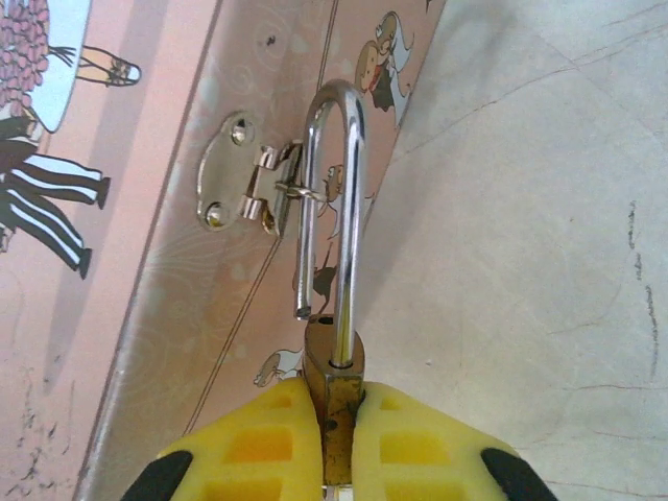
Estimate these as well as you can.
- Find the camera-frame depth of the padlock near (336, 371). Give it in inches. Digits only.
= 3.0
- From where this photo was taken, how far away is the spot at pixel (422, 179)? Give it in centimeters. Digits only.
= 13.6
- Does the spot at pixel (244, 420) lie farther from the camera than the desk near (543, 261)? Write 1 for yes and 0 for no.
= 0
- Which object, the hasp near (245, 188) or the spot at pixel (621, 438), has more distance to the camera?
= spot at pixel (621, 438)
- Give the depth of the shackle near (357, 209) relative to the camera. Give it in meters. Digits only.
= 0.074
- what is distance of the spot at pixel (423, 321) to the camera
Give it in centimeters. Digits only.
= 13.3
